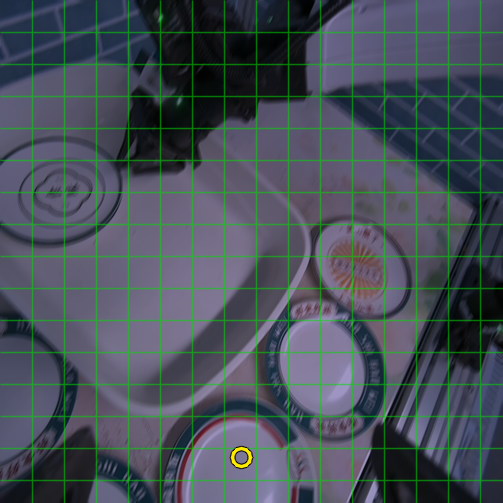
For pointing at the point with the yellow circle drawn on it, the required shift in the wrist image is down.
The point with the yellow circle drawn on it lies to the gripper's right.
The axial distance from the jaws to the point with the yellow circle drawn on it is 16 cm.
